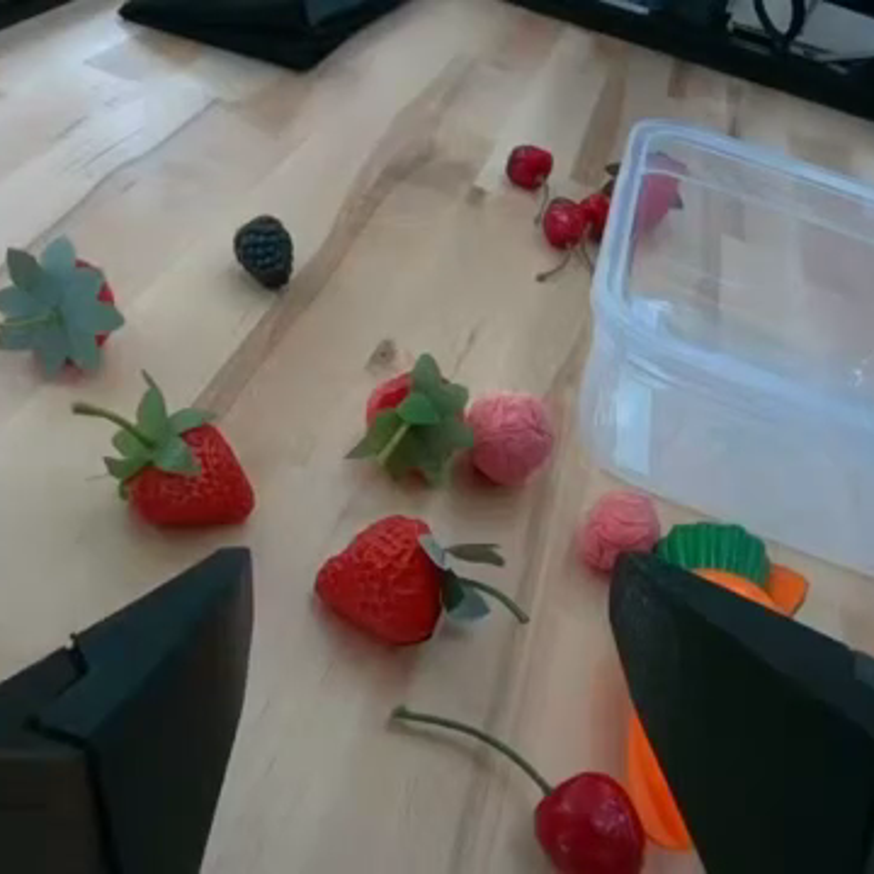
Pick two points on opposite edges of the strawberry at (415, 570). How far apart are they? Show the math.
Actual size: about 3.0 cm
Edges: (404, 518), (429, 637)
Size in pixels = sqrt((429 - 404)^2 + (637 - 518)^2) = 122 px
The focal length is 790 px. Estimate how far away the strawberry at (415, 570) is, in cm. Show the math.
Depth = focal length * actual size / size in pixels = 790 * 3.0 / 122 = 19.4 cm
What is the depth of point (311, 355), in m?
0.288
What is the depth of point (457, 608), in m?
0.207
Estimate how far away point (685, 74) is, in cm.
58.3
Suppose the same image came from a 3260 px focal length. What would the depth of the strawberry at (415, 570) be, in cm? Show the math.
Depth = focal length * actual size / size in pixels = 3260 * 3.0 / 122 = 80.2 cm
